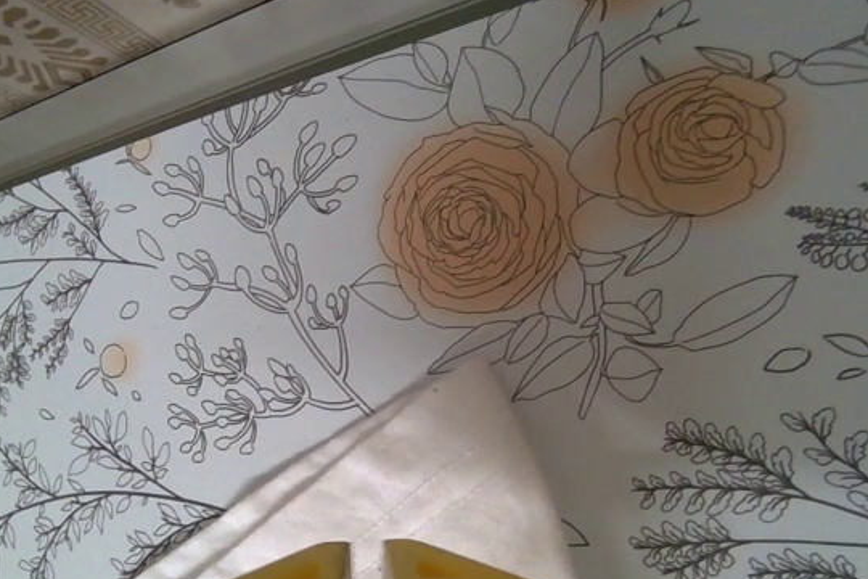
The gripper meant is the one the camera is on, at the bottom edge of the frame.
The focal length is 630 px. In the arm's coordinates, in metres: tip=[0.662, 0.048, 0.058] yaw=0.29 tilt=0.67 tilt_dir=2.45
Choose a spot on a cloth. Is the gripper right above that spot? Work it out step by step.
Cloth: pixel (439, 470)
Going straight down, the gripper lands at: (433, 526)
Gap right in the image: about 0.002 m
Gap up in the image: about 0.011 m
Image right, in the arm's axes = (cos(yaw), sin(yaw)) = (cos(0.29), sin(0.29)) = (0.958, 0.286)
Image up, in the arm's axes = (-sin(yaw), cos(yaw)) = (-0.286, 0.958)
Move = gap right * image right + gap up * image up = 0.002 * (0.958, 0.286) + 0.011 * (-0.286, 0.958) = (-0.001, 0.011) m
New position = tip + move = (0.662, 0.048) + (-0.001, 0.011) = (0.661, 0.059) m
Distance to move = sqrt((-0.001)^2 + 0.011^2) = 0.011 m
Lined up (within 0.02 m)? 0.011 < 0.02, so yes
